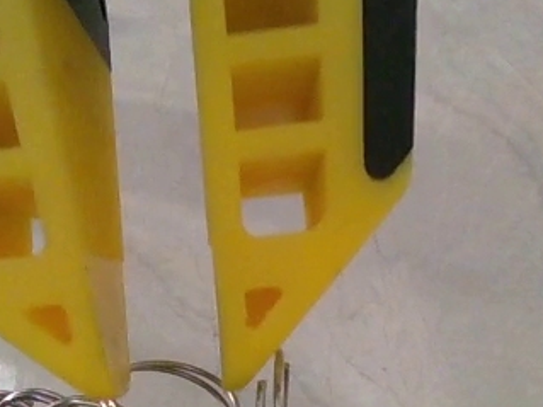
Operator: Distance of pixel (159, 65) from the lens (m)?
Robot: approximately 0.461 m
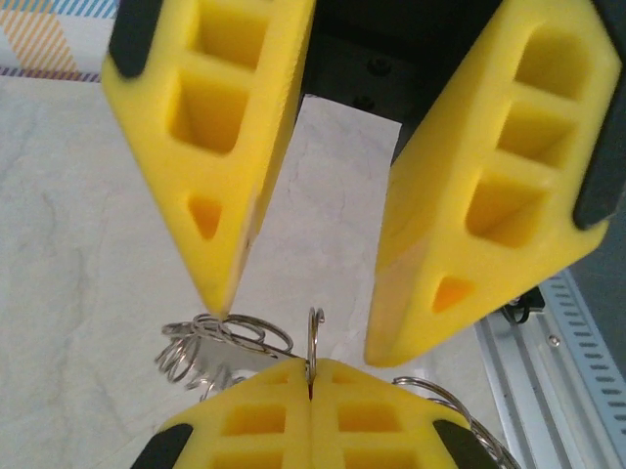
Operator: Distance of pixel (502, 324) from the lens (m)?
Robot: approximately 0.374 m
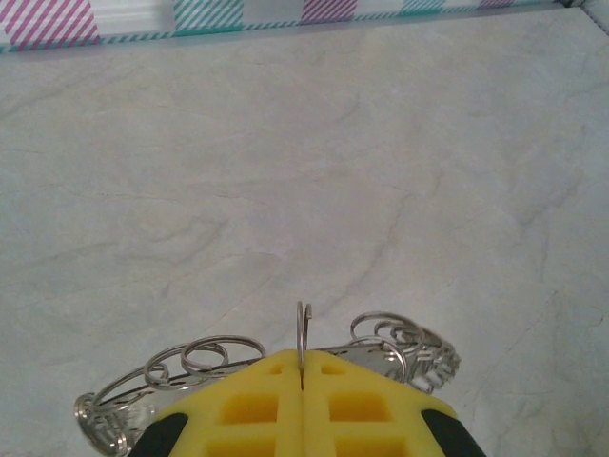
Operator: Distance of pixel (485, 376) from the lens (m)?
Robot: approximately 0.335 m
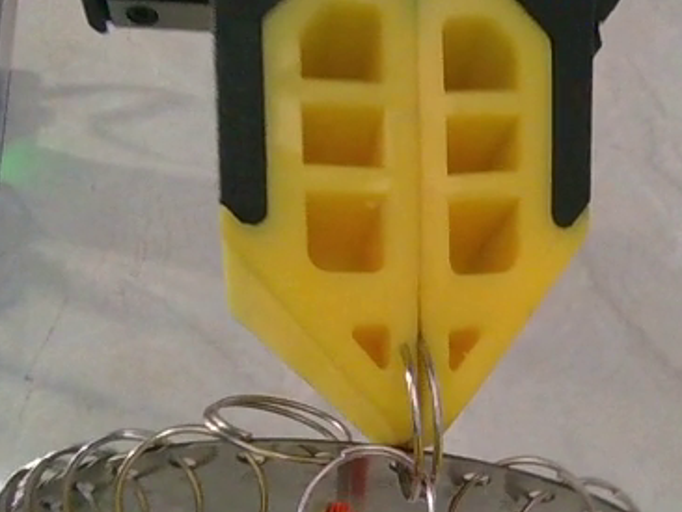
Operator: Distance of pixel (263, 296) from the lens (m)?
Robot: approximately 0.095 m
